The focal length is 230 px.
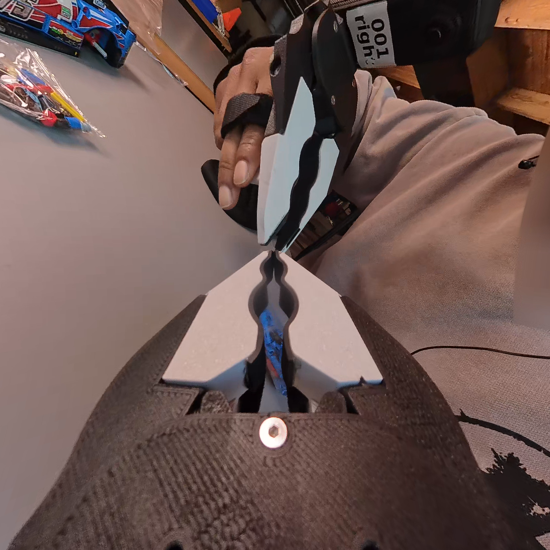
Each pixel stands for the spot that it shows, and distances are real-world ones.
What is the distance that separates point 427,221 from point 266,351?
0.24 meters

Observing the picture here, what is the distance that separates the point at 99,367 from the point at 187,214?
6.89 inches

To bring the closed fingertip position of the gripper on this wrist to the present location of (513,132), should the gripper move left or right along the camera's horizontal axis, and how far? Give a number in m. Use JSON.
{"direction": "right", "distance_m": 0.288}

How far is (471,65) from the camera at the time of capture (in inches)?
128.45

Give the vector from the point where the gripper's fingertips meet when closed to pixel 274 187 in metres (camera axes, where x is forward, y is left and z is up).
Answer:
(-0.012, 0.000, 0.039)

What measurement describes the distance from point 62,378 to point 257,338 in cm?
10.1

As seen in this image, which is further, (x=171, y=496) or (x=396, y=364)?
(x=396, y=364)

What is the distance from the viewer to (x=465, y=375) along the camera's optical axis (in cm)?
19.8

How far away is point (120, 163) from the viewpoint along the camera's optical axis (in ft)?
0.72

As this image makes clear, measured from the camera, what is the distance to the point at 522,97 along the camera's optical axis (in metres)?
3.41

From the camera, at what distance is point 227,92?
17.6 centimetres

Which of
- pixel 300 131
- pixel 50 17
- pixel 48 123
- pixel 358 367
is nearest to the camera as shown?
pixel 358 367

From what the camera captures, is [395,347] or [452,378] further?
[452,378]

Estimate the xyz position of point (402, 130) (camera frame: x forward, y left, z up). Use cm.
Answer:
(33.2, -18.4, 20.8)

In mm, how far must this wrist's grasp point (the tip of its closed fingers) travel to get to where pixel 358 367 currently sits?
97

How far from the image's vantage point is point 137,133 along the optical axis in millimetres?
269

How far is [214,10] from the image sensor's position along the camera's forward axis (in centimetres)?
186.5

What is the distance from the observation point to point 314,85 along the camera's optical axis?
151 millimetres

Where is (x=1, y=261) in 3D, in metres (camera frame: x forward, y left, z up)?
(0.115, 0.137, 0.007)

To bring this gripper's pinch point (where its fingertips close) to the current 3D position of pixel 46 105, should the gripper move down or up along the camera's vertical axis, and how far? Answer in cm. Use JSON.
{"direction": "up", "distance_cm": 11.2}

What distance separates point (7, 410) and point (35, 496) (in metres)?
0.03

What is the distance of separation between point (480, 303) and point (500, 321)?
0.064ft

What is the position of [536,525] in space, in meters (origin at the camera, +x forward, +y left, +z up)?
(0.147, -0.167, -0.160)

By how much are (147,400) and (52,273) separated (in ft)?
0.39

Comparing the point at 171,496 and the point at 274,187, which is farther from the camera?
the point at 274,187

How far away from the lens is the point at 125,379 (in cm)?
6.4

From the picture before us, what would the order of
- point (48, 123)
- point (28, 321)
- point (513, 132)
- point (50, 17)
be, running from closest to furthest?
1. point (28, 321)
2. point (48, 123)
3. point (50, 17)
4. point (513, 132)
